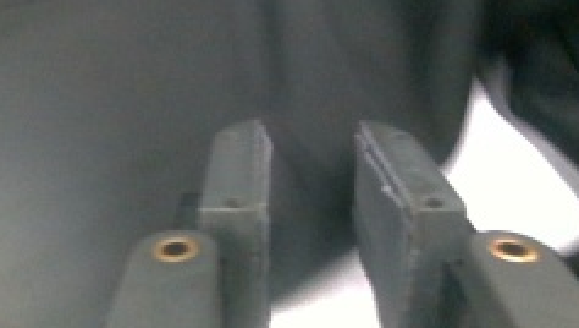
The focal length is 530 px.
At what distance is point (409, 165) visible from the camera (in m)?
0.084

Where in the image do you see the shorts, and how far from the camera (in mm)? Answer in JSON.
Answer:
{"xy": [89, 59], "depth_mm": 140}

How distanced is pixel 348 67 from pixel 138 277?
0.281 ft

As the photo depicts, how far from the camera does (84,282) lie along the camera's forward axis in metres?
0.109

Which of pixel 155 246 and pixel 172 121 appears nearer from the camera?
pixel 155 246

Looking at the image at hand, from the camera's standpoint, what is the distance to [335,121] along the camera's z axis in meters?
0.124

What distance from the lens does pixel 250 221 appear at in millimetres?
72

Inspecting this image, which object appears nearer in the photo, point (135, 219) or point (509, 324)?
point (509, 324)

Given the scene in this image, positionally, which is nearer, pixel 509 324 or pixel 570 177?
pixel 509 324

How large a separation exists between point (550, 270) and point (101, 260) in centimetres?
8.5

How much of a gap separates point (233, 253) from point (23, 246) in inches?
2.47

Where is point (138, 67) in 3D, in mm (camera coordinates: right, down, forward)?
(-40, -26, 138)

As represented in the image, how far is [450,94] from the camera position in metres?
0.128

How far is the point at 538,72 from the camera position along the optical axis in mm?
130

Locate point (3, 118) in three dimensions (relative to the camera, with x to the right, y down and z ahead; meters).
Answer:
(-0.073, -0.011, 0.131)

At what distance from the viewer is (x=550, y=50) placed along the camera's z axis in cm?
13.3

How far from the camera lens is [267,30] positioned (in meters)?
0.140

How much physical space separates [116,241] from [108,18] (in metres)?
0.070
